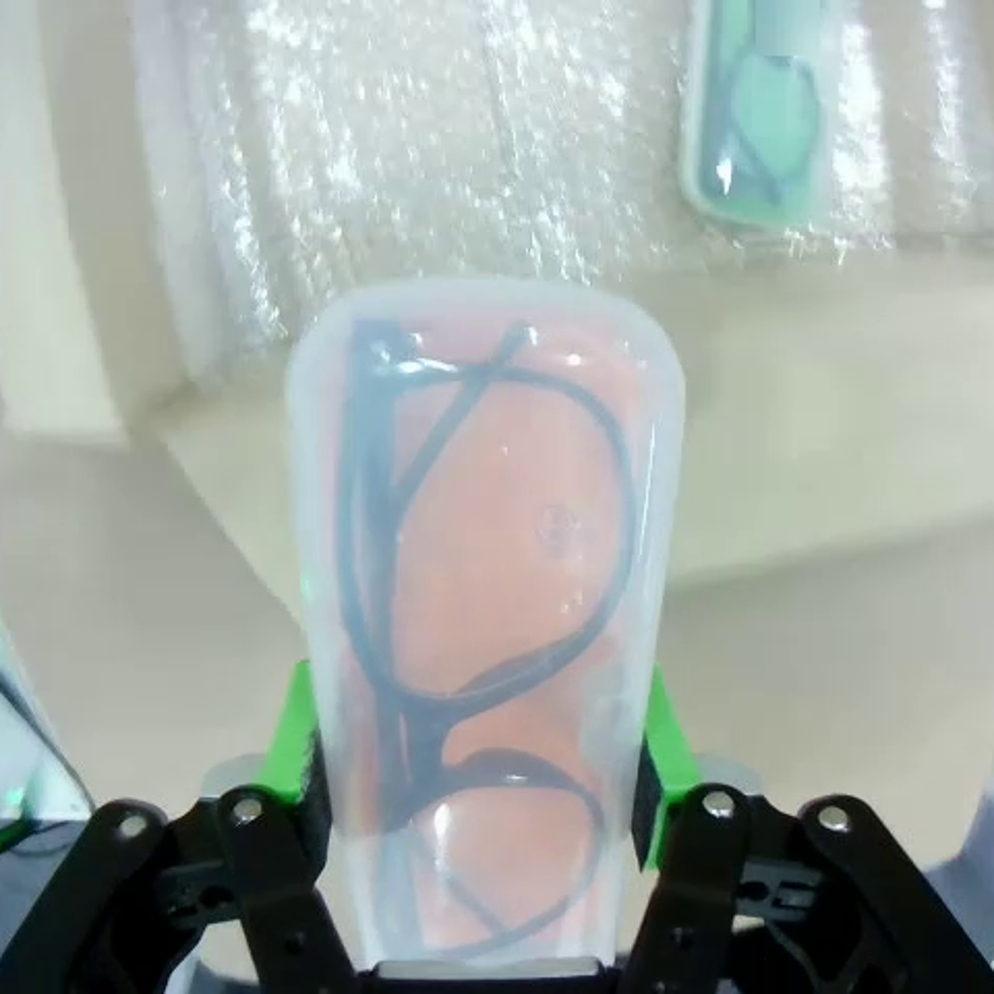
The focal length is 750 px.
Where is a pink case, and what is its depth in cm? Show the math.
Position in the image: (481, 601)
Opposite edges: (307, 622), (657, 622)
Size in pixels = 657 - 307 = 350 px
Physical size ≈ 5.8 cm
Depth = focal length × physical size / size in pixels = 750 × 5.8 / 350 = 12.4 cm
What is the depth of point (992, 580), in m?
0.378
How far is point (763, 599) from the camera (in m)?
0.367
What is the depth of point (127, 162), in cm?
20.9
